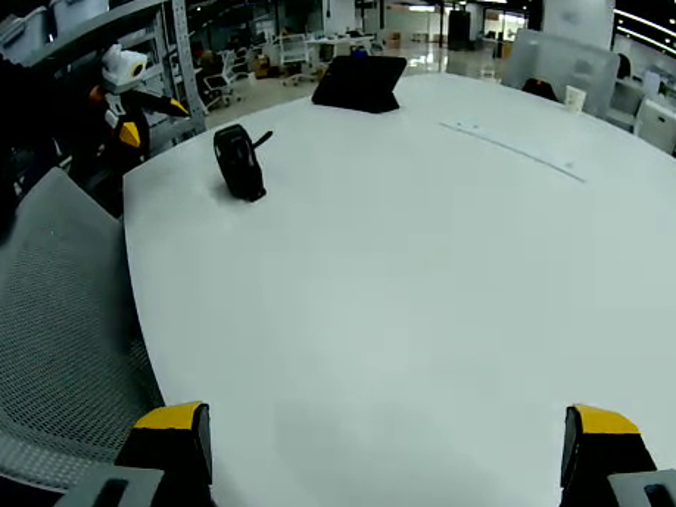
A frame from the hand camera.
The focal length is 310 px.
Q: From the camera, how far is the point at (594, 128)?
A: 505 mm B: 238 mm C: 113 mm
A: A: 505 mm
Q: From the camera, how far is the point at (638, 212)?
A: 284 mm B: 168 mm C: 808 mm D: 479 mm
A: A: 284 mm
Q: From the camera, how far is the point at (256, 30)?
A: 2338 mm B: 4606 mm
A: B: 4606 mm
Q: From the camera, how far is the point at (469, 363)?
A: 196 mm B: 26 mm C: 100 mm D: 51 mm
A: A: 196 mm
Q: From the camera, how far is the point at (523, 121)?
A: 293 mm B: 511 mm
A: B: 511 mm
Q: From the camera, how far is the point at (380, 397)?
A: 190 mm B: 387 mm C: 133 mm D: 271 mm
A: A: 190 mm
